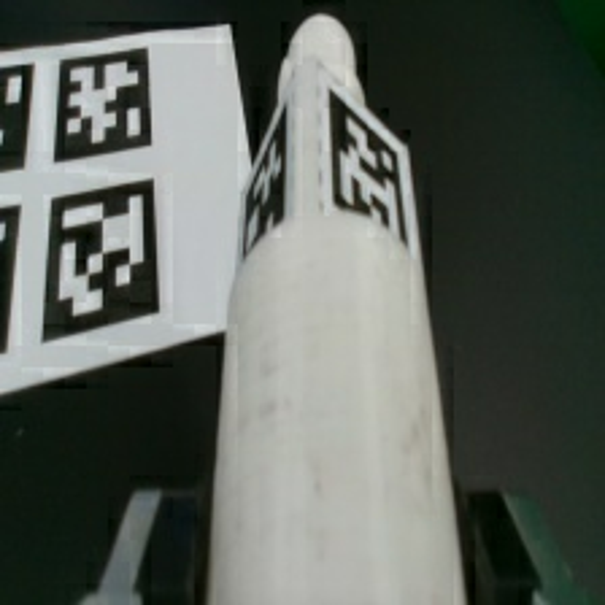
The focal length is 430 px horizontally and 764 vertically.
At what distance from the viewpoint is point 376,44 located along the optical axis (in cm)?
27.8

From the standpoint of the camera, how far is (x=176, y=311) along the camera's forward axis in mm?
190

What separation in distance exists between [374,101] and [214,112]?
0.094 meters

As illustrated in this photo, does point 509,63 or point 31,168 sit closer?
point 31,168

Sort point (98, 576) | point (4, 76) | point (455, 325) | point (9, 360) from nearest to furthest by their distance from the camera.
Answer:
point (98, 576) < point (9, 360) < point (455, 325) < point (4, 76)

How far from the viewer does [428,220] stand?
0.744 ft

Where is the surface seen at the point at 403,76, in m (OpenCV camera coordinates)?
(0.061, -0.078, 0.269)

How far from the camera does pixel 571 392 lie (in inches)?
7.70

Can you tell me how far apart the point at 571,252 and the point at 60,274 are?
0.254 meters

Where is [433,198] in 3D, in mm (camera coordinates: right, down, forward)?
(69, -30, 233)

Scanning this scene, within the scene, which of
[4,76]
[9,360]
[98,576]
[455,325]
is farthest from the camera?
[4,76]

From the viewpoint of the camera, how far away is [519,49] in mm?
293

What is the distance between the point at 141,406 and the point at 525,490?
15.7 cm

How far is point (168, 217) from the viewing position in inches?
8.25

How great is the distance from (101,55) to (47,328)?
107 mm

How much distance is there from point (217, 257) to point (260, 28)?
0.110m

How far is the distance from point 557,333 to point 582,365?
0.043 ft

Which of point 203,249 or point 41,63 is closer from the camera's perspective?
point 203,249

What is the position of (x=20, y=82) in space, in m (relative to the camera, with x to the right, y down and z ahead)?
(-0.156, -0.066, 0.232)

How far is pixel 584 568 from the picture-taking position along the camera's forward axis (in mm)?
167

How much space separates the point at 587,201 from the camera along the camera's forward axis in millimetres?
244

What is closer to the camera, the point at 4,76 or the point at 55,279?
the point at 55,279

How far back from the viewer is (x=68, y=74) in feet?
0.779
